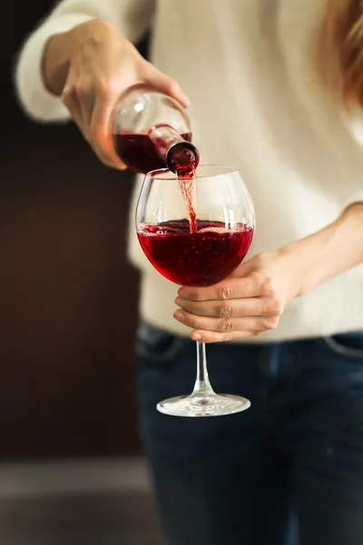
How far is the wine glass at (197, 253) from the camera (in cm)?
123.0
